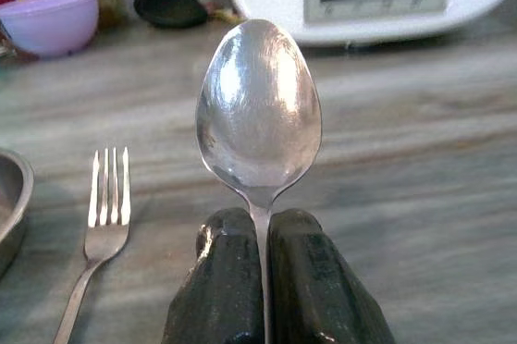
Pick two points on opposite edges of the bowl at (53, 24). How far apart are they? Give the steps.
Real span ≈ 11.8 cm
Edge pixels: (5, 35), (98, 14)
Span in pixels = √((98 − 5)² + (35 − 14)²) = 95 px
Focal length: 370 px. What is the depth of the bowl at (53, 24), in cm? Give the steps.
Depth = focal length × real span ÷ span in pixels = 370 × 11.8 ÷ 95 = 46.0 cm
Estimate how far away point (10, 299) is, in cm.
15.7
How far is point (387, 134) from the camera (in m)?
0.23
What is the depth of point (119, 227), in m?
0.18
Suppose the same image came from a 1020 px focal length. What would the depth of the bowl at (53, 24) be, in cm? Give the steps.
Depth = focal length × real span ÷ span in pixels = 1020 × 11.8 ÷ 95 = 126.7 cm
